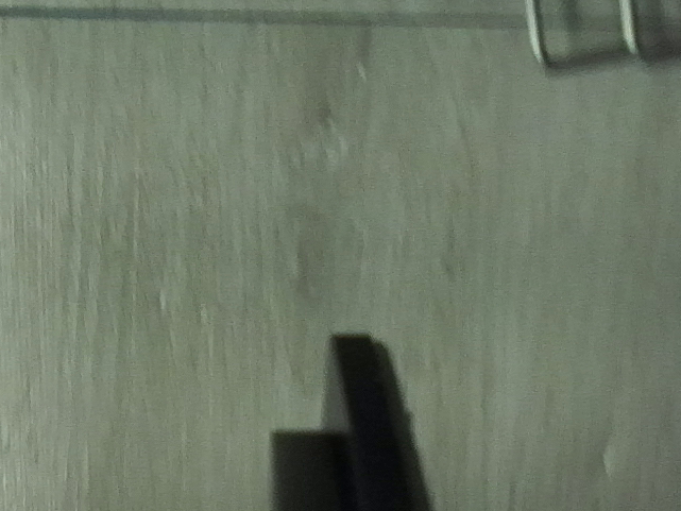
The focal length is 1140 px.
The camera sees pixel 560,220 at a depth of seventeen inches.
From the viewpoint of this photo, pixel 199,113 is sixteen inches away.
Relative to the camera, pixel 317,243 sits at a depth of sixteen inches.
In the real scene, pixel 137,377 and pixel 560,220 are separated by seven inches, point to point.
